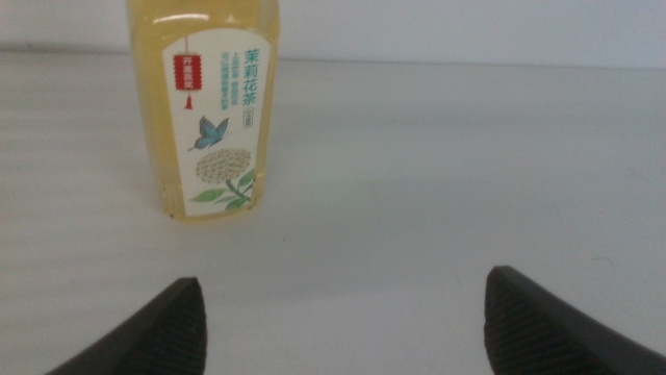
[request] how much further forward from the gripper tips to the tea bottle
Use cm.
[reply] 12.3 centimeters.
[request] How far left or right should I steer the arm to line up with the tea bottle? Use cm.
[reply] 6.1 centimeters left.
[request] up or down, gripper frame, gripper line to the tea bottle, how far
Use cm.
[reply] 2.4 centimeters up.
